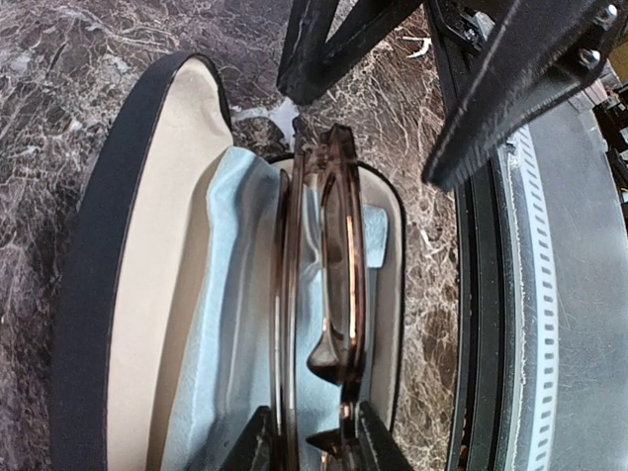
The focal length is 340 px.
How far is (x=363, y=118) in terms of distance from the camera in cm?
17.6

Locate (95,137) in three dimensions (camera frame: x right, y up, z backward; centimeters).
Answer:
(-8.6, 3.9, -11.1)

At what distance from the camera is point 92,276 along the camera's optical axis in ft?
0.15

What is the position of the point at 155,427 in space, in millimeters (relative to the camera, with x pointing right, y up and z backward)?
(-39, -47, -68)

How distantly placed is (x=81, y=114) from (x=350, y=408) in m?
0.14

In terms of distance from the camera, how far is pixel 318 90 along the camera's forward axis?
10.4 centimetres

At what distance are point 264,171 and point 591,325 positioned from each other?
34.2 cm

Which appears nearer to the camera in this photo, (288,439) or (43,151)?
(288,439)

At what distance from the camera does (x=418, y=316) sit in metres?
0.16

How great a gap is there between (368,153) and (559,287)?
0.663 feet

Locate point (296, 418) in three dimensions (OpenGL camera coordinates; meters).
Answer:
(-0.005, -0.048, -0.081)

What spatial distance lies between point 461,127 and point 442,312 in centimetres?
12.1

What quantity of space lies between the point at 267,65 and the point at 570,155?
0.39 m

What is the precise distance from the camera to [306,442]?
7.9 centimetres

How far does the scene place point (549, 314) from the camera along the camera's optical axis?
0.21 metres

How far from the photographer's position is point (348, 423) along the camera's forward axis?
3.03 inches

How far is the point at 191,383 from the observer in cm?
7.6

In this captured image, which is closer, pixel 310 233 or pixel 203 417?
pixel 203 417

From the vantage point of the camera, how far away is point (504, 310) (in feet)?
0.62

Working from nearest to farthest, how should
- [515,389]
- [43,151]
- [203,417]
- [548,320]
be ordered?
[203,417] → [43,151] → [515,389] → [548,320]

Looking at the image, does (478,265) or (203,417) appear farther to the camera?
(478,265)

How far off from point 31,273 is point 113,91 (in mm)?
82

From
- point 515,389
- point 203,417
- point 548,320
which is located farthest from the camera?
point 548,320
